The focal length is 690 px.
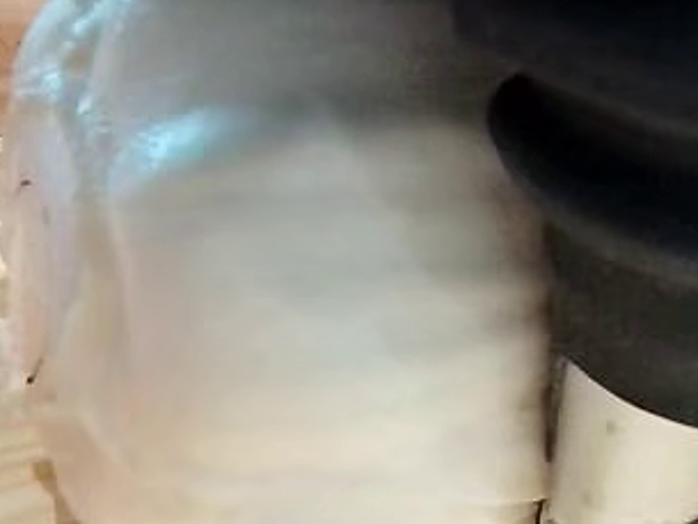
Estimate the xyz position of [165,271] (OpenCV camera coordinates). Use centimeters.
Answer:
(-2.0, 0.1, 7.8)

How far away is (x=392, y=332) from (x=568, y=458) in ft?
0.079

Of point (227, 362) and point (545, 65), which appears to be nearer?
point (545, 65)

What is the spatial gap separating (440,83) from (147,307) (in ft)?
0.138

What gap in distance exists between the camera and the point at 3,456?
0.120 metres

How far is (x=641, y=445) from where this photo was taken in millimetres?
69

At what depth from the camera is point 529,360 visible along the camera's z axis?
7.6cm

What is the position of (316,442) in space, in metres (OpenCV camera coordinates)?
(-0.004, 0.021, 0.080)

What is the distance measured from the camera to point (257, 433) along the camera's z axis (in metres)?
0.081

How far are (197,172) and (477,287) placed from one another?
0.033 metres

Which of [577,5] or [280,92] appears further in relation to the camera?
[280,92]

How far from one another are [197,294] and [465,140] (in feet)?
0.111

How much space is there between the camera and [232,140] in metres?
0.075

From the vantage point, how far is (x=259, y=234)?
7.5 cm

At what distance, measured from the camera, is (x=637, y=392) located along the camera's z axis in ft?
0.224

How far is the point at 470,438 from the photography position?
0.257 feet

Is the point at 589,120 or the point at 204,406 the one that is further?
the point at 204,406

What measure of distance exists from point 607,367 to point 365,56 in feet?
0.136

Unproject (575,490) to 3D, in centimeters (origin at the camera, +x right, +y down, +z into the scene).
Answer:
(2.5, 2.6, 7.5)

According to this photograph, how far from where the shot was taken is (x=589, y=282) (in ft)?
0.224
